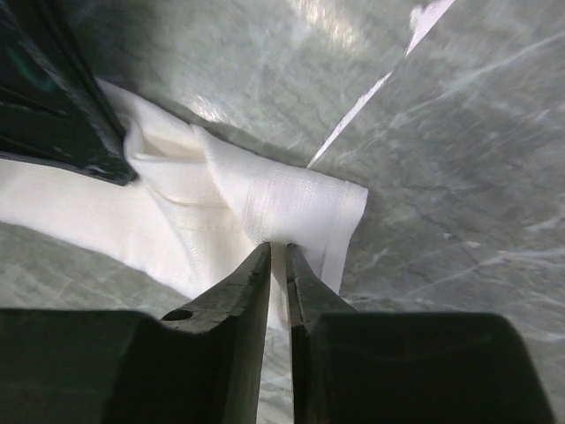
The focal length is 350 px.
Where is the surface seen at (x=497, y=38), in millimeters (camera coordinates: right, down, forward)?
(77, -64, 127)

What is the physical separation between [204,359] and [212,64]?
132mm

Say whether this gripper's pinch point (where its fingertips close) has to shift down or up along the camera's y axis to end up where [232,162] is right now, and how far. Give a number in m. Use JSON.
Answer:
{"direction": "up", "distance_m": 0.040}

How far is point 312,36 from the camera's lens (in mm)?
140

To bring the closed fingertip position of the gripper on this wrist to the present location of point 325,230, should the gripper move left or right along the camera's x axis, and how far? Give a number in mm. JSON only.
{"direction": "right", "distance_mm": 22}

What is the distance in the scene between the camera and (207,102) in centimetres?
15.8

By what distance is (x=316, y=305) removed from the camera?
0.083 m

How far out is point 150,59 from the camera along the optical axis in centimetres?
15.7

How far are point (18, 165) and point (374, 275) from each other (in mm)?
191

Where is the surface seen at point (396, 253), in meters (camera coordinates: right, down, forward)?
(0.051, 0.021, 0.164)

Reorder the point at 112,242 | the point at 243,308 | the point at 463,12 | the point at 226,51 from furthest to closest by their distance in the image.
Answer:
the point at 112,242, the point at 226,51, the point at 463,12, the point at 243,308

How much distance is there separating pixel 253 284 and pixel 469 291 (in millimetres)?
112

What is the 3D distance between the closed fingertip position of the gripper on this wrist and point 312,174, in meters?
0.038

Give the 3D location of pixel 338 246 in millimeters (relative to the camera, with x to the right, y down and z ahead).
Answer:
(23, 17, 161)

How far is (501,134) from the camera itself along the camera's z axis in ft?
0.452

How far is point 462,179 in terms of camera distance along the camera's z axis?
14.7 cm

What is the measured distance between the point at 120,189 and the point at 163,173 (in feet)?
0.110

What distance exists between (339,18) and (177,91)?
78mm

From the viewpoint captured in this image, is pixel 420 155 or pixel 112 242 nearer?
pixel 420 155

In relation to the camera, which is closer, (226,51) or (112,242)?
(226,51)

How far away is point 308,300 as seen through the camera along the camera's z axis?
0.086 metres

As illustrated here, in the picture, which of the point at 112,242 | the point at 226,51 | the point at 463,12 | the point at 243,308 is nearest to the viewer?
the point at 243,308

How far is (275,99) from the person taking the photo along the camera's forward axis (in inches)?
5.97

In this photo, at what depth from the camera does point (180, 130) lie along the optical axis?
6.36 inches

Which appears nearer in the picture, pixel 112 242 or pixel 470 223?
pixel 470 223

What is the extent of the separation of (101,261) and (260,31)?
0.515 feet

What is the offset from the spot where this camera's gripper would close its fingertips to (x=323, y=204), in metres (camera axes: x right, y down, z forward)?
(0.021, -0.021, 0.005)
